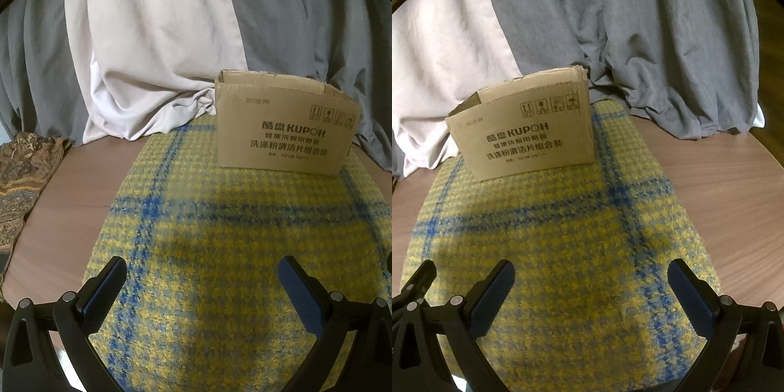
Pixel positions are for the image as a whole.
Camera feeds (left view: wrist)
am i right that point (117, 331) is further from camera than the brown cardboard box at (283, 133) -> no
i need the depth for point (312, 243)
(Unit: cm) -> 20.1 centimetres
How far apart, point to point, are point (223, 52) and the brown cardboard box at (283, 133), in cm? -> 30.3 centimetres
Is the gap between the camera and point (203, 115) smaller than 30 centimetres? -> no
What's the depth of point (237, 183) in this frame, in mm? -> 293 millimetres
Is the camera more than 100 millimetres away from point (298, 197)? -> yes
